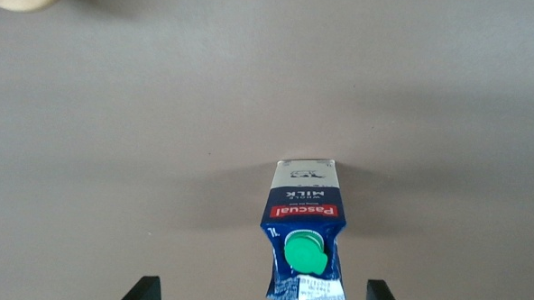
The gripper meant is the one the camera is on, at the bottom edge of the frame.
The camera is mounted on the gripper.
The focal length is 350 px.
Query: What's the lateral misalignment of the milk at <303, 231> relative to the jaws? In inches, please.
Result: Right 1.0 in
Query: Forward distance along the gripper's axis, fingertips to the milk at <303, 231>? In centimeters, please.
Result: Approximately 12.0 cm
